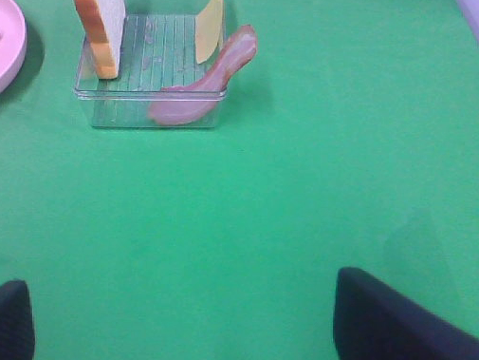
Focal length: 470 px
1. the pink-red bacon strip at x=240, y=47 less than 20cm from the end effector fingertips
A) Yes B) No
B) No
